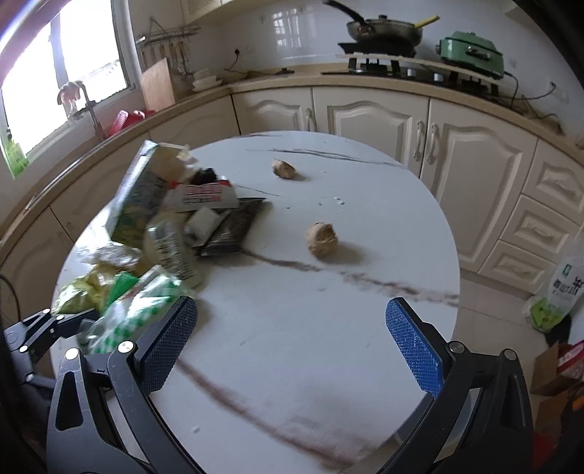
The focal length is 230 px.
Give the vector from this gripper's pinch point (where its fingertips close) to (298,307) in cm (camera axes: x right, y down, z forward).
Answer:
(0.4, 1.7, 3.2)

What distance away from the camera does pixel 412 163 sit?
0.689 metres

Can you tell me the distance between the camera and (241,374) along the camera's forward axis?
5.00 inches

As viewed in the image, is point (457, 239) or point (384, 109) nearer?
point (384, 109)

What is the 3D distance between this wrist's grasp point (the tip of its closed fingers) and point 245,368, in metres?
0.062

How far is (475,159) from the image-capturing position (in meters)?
0.533

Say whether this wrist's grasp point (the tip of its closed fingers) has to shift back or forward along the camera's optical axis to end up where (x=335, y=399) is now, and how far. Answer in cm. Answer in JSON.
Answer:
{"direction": "back", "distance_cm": 2.1}

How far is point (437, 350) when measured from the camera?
0.203 ft

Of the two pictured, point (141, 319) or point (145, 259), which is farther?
point (145, 259)

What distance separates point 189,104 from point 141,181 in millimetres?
735

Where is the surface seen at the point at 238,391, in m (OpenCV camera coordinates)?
(-0.034, 0.102, 0.118)

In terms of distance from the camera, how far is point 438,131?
560mm

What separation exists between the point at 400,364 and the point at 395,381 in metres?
0.012

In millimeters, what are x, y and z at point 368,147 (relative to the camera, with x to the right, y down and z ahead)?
(132, -148, 345)

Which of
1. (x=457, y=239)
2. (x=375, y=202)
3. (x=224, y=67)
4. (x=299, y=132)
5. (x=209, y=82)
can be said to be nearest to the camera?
(x=375, y=202)

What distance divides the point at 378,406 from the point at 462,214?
0.867 meters

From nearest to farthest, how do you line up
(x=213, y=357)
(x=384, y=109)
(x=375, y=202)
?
(x=213, y=357) → (x=375, y=202) → (x=384, y=109)

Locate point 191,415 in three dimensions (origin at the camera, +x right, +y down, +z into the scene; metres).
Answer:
(-0.067, 0.122, 0.104)

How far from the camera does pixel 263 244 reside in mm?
213

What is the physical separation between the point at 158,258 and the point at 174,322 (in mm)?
129

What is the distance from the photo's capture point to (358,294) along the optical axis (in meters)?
0.160

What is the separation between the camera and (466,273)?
33.04 inches

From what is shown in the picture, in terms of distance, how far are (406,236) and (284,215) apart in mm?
128

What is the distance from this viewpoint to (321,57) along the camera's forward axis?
3.388 ft

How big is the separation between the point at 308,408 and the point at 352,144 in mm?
374

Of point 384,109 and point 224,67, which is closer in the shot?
point 384,109

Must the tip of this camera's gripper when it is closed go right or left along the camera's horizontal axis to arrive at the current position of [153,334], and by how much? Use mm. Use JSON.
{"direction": "left", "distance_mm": 56}
